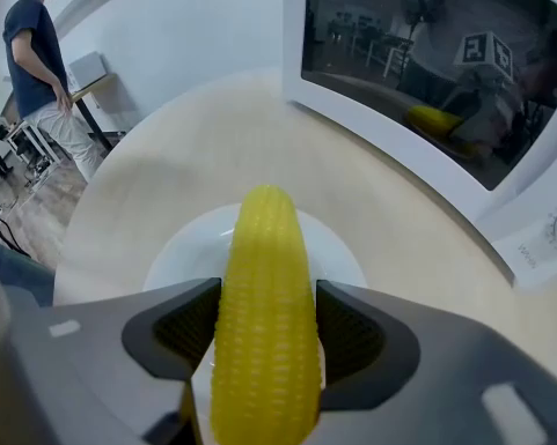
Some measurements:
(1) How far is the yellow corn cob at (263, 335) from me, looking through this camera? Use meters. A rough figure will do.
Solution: The yellow corn cob at (263, 335) sits about 0.07 meters away.
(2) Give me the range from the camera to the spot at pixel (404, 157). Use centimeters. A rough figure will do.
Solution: Approximately 16 centimeters.
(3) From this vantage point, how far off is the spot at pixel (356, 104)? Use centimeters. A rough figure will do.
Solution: It's 17 centimeters away.
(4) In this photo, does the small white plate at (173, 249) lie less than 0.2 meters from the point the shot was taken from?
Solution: Yes.
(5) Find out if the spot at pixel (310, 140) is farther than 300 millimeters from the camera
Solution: No.
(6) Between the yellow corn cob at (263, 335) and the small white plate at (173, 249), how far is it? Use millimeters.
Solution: I'd say 92 millimeters.
